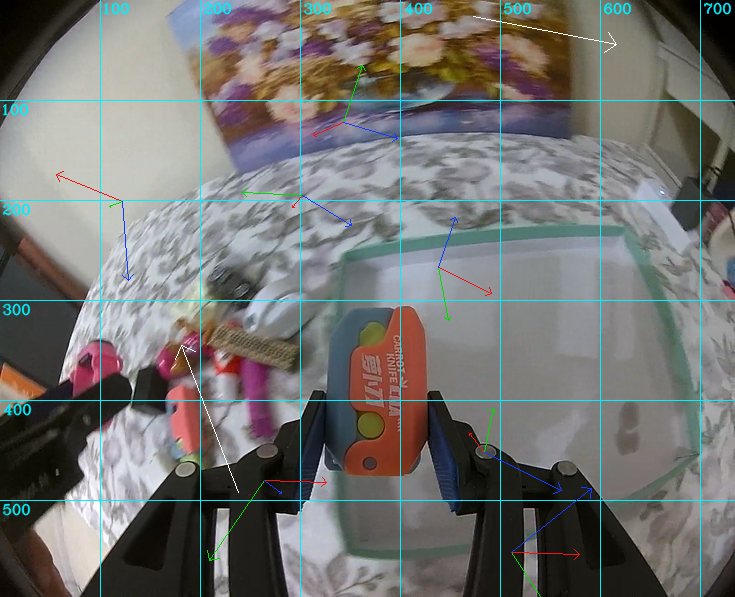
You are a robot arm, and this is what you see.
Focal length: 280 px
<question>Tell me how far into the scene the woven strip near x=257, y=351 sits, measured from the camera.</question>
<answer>~22.3 cm</answer>
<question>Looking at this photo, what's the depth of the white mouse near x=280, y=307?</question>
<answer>~23.0 cm</answer>
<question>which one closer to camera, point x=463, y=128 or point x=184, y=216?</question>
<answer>point x=463, y=128</answer>
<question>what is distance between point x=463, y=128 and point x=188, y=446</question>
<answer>~53.4 cm</answer>
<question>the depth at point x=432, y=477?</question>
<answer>~17.0 cm</answer>
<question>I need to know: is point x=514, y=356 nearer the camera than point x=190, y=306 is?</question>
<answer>yes</answer>
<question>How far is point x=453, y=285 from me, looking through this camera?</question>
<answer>~23.1 cm</answer>
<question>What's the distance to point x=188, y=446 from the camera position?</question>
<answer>~19.8 cm</answer>
